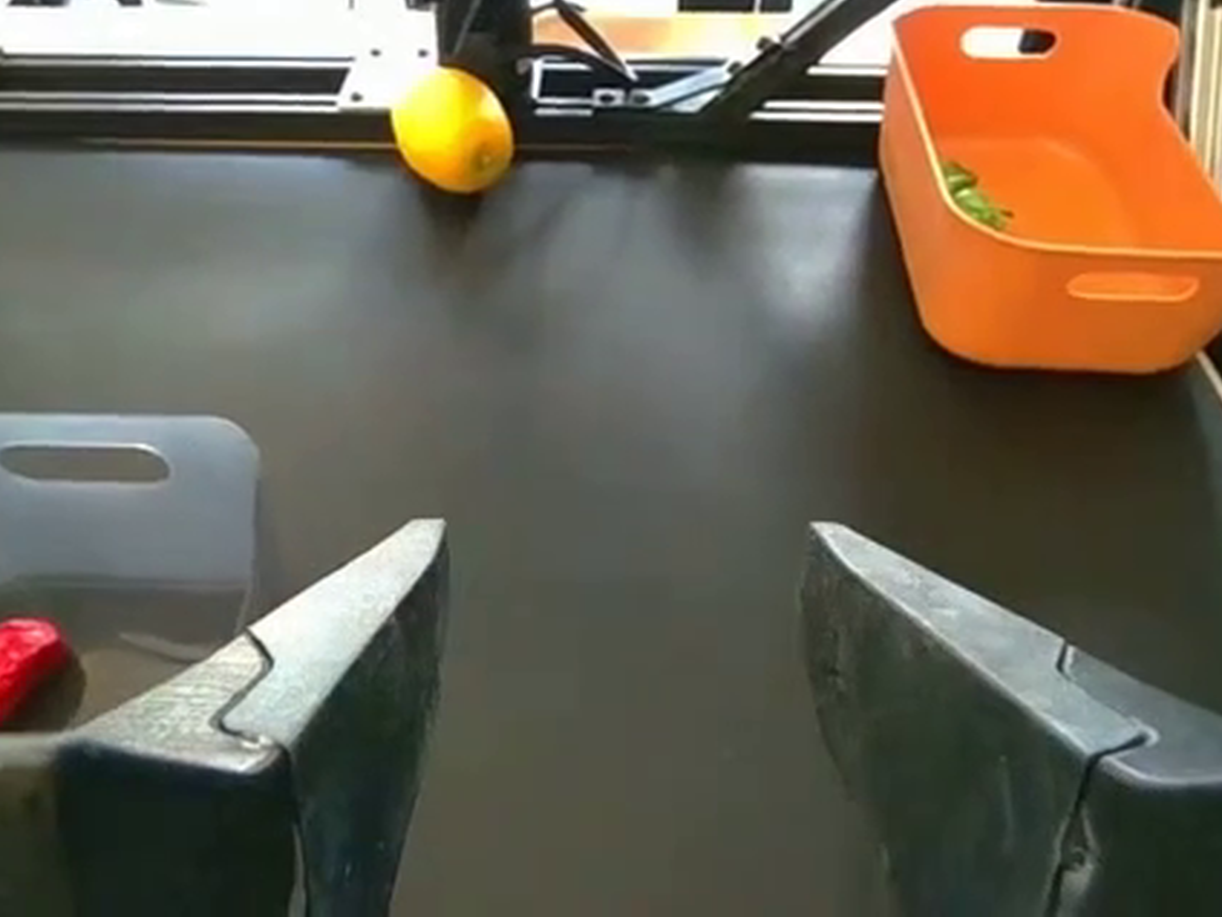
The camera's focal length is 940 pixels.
the lemon seen at (x=453, y=134) width estimate: 6.9 centimetres
lens-to-orange basket seen at (x=1119, y=272) distance: 35.5 centimetres
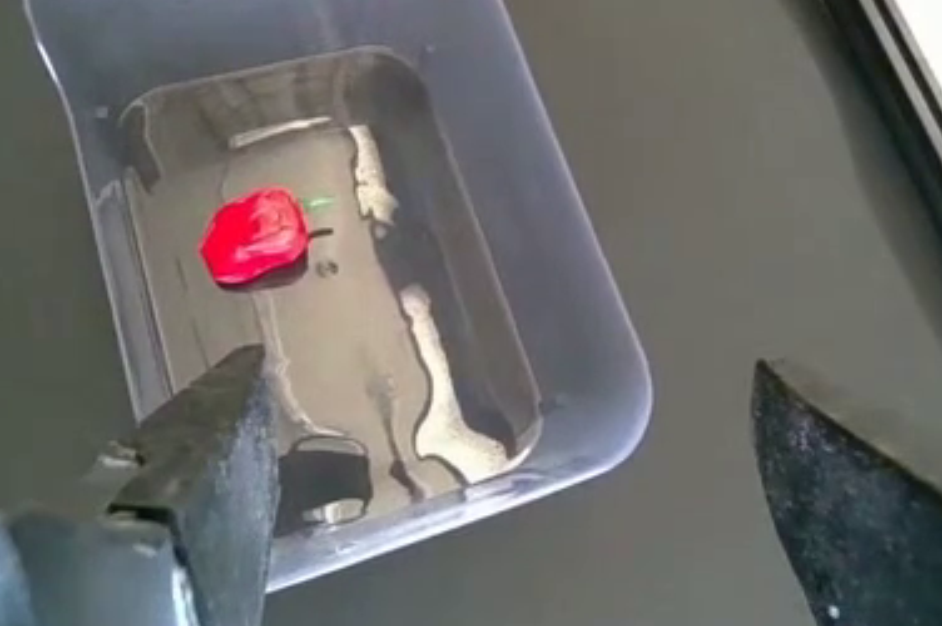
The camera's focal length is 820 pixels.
the small red pepper seen at (x=254, y=244) width estimate: 2.7 centimetres
lens-to-small red pepper seen at (x=254, y=244) distance: 28.2 centimetres
